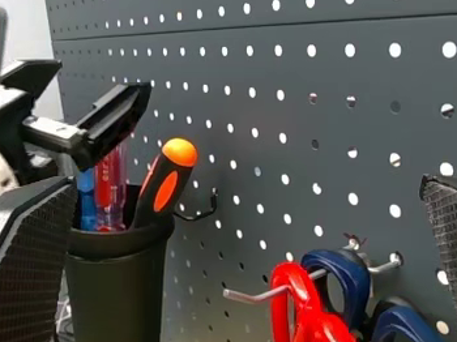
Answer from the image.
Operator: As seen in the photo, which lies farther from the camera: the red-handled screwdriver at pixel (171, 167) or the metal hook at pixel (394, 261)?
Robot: The red-handled screwdriver.
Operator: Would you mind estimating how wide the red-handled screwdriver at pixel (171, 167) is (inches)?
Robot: 1.0 inches.
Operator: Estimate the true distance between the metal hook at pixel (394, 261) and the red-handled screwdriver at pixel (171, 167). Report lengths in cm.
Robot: 14.4 centimetres.
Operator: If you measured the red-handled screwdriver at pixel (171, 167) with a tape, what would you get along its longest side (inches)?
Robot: 2.4 inches.
